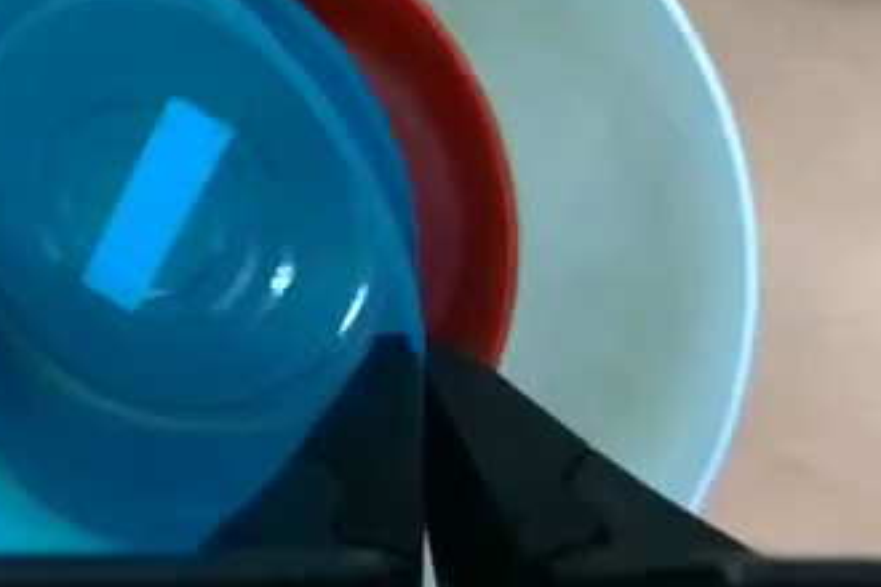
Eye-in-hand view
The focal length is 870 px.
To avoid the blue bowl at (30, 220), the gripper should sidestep right.
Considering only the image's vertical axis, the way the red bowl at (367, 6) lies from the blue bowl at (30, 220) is up.
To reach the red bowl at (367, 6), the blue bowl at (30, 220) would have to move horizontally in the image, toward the right.
